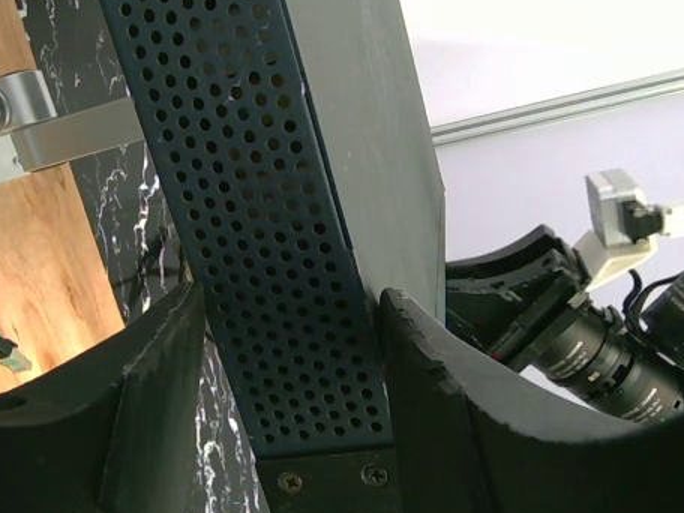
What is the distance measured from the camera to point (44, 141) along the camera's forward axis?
14.67 inches

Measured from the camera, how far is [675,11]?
836mm

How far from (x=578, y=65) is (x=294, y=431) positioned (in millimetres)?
934

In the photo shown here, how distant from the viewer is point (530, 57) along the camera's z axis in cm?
88.7

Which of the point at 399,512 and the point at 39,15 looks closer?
the point at 399,512

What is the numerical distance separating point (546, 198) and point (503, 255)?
0.670 meters

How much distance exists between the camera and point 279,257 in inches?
5.54

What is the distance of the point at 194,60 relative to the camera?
0.416ft

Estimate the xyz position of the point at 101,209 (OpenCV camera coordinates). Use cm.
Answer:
(-24.0, -4.7, 56.6)

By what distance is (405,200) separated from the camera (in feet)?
0.836

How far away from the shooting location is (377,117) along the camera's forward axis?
0.724ft

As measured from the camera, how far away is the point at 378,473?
0.157m

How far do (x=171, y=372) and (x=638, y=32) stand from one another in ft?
3.178

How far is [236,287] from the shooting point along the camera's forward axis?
0.145 metres

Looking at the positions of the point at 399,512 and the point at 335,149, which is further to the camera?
the point at 399,512

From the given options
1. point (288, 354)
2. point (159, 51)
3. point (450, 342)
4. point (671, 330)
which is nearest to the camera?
point (450, 342)

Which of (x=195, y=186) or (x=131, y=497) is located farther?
(x=195, y=186)

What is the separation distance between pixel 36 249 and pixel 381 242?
371 millimetres

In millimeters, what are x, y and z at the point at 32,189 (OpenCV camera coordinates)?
(-251, -54, 454)

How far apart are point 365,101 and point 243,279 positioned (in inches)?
3.56

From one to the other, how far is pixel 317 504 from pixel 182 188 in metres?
0.094

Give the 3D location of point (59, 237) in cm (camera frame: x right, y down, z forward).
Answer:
(-23.8, -1.6, 47.6)

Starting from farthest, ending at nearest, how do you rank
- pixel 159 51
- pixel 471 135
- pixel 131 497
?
pixel 471 135 → pixel 159 51 → pixel 131 497
